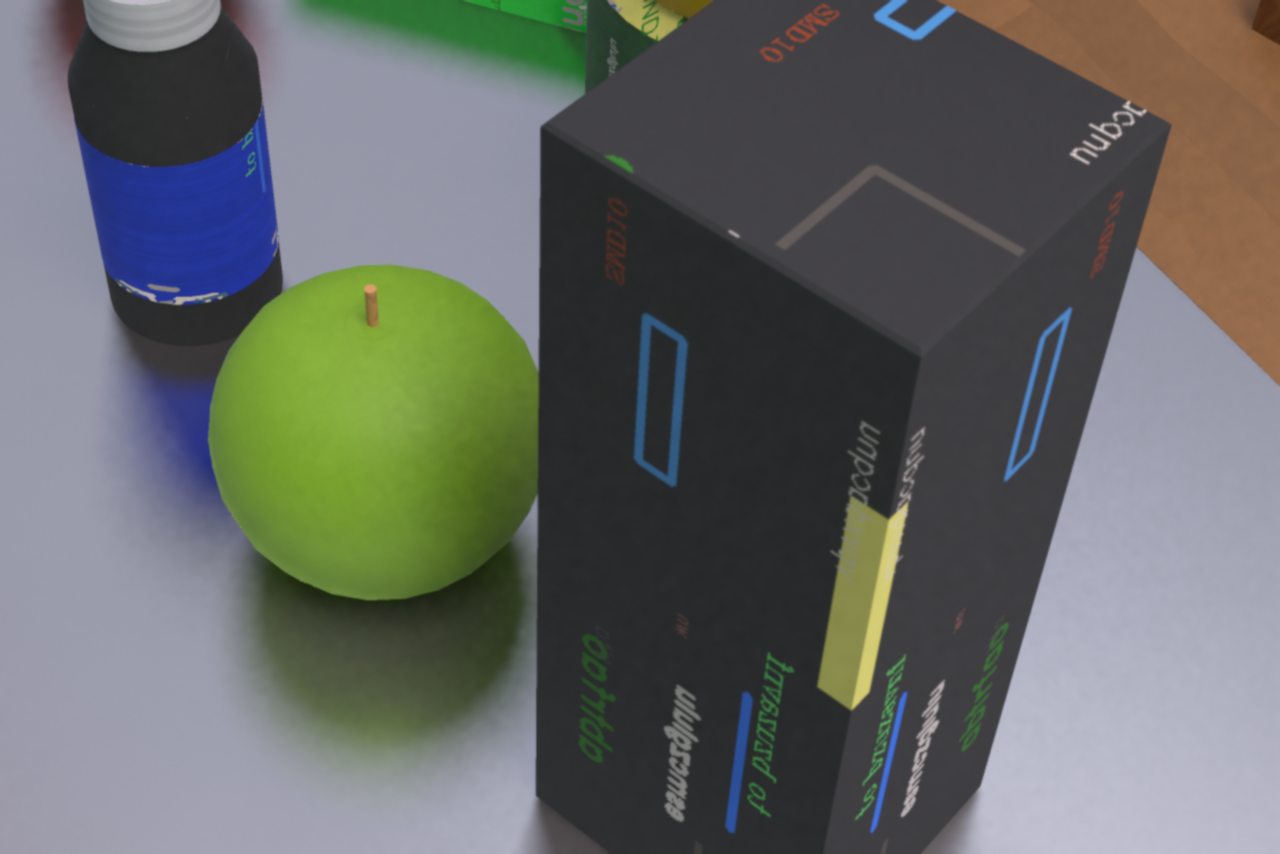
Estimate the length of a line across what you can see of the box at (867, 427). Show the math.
Actual size ≈ 9.4 cm
Edge pixels: (538, 425), (1083, 429)
Apparent size = √((1083 - 538)² + (429 - 425)²) = 545 px
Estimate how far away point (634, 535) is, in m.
0.38
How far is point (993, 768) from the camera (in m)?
0.48
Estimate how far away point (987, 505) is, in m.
0.36
